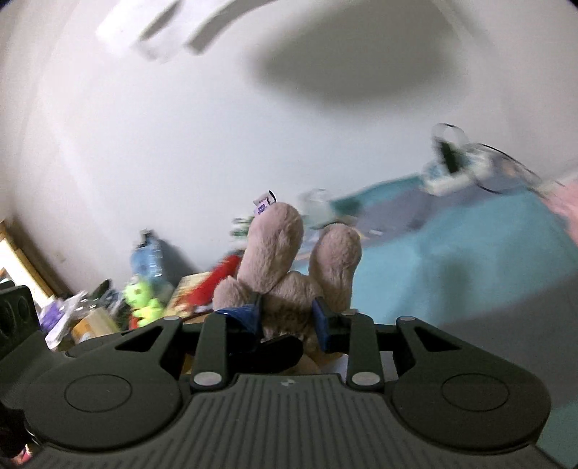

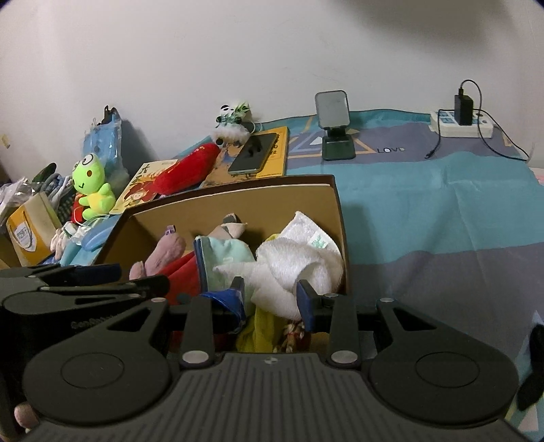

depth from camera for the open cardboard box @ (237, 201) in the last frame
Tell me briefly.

Close to 0.339 m.

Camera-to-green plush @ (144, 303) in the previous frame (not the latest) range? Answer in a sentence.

It's about 0.778 m away.

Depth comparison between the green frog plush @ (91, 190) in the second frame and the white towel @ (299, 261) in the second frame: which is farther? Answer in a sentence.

The green frog plush is further away.

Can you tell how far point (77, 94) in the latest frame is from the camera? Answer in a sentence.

It's 0.609 m away.

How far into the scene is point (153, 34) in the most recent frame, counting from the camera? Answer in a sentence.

Its depth is about 0.478 m.

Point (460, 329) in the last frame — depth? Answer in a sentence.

Its depth is about 0.209 m.

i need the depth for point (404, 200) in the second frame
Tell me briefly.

0.369 m, roughly.

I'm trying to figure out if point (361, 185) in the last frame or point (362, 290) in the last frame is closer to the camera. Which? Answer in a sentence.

Point (362, 290) in the last frame is closest.

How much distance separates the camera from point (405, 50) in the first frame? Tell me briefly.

Roughly 0.442 m.

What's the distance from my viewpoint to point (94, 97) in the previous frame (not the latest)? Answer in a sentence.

It's about 0.657 m away.

